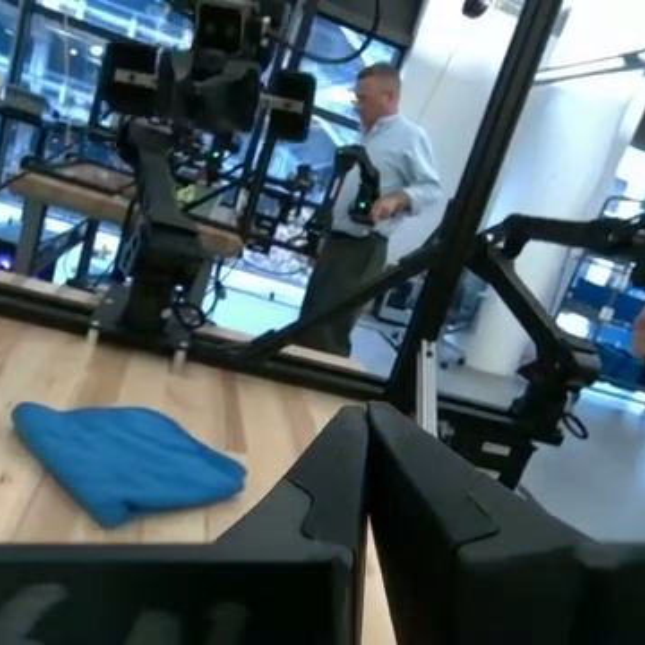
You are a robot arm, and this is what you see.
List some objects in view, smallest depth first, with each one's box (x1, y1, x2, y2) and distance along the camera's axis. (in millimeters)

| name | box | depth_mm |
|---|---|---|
| blue cloth | [11, 403, 245, 529] | 459 |
| wooden table | [9, 165, 244, 267] | 1729 |

